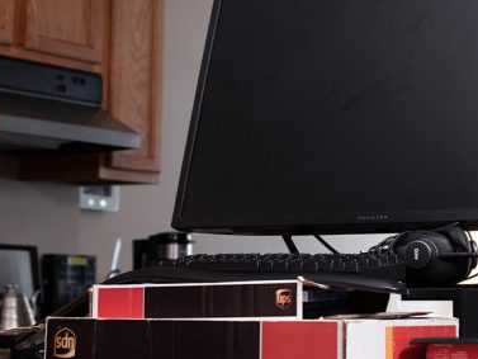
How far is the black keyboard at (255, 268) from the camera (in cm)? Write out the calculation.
Endpoints: (115, 276), (402, 274)
True size ≈ 31.4 cm
Size in pixels = √((402 - 115)² + (276 - 274)²) = 287 px
Focal length ≈ 1290 px
Depth = focal length × true size / size in pixels = 1290 × 31.4 / 287 = 141.1 cm
